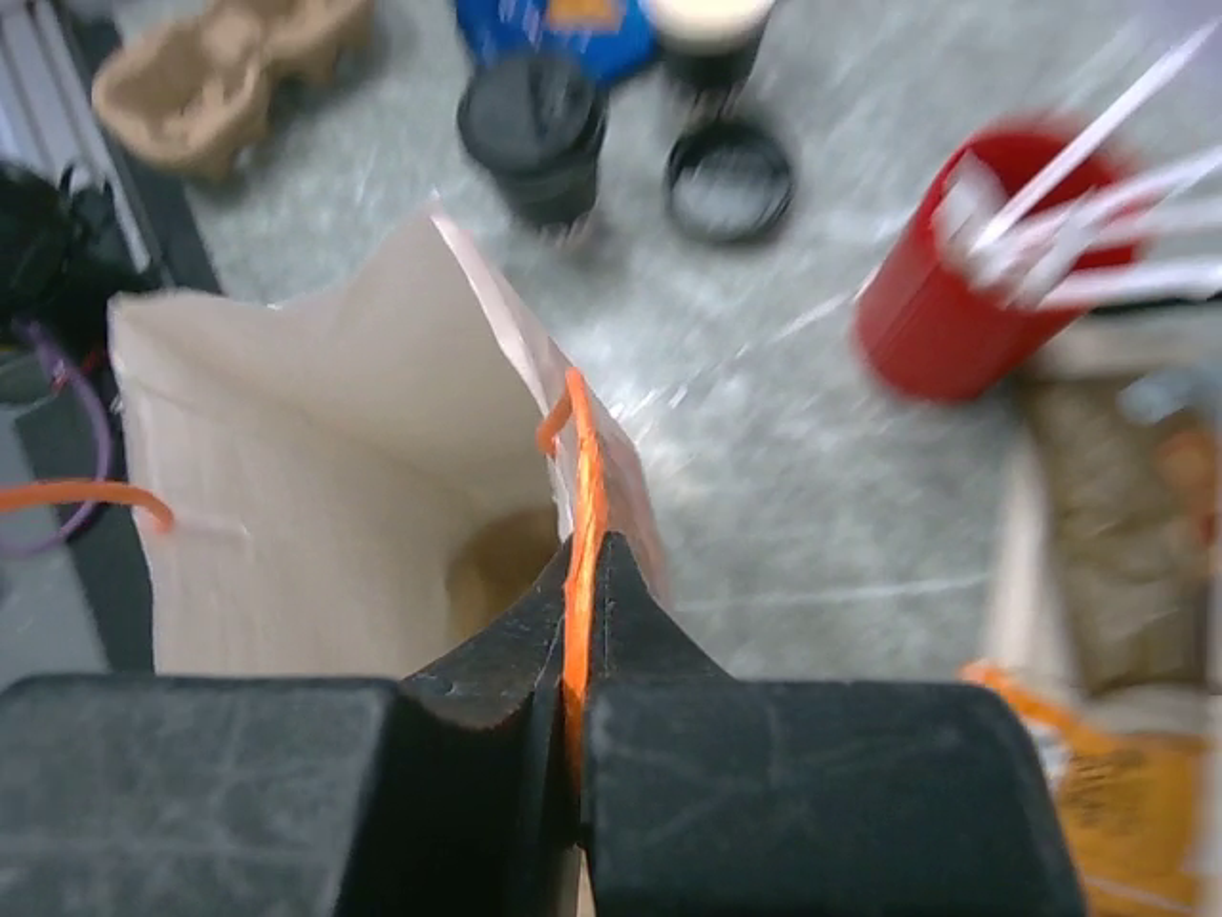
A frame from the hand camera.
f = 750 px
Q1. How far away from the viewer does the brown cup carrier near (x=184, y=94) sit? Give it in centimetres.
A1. 56.0 centimetres.

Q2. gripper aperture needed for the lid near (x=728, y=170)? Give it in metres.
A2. 0.089 metres.

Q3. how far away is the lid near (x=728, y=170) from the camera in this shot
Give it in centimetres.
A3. 54.1 centimetres.

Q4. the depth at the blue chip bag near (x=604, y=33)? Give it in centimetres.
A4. 56.3 centimetres.

